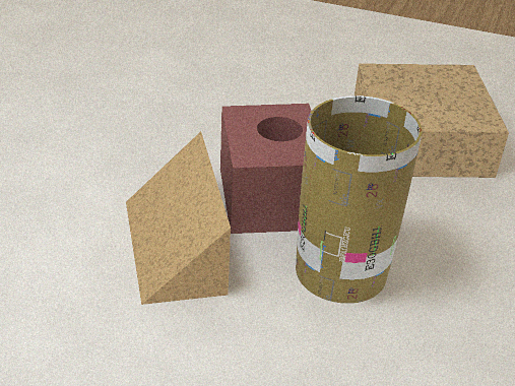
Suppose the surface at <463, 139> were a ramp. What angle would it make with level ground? ~90 degrees.
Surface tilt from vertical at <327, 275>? ~2 degrees.
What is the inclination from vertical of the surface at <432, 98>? ~90 degrees.
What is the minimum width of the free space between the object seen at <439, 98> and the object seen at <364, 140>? ~9 cm.
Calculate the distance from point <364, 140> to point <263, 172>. ~8 cm.
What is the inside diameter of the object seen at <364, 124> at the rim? ~7 cm.
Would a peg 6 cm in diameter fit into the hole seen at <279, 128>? No.
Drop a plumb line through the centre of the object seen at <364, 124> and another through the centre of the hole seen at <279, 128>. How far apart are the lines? ~11 cm.
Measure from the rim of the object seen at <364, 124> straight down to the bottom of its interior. ~13 cm.
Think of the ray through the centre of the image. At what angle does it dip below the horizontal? ~37 degrees.
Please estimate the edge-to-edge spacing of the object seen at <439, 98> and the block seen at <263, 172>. ~6 cm.
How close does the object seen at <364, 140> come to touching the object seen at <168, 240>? ~5 cm.
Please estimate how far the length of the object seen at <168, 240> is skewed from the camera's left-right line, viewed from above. ~77 degrees.
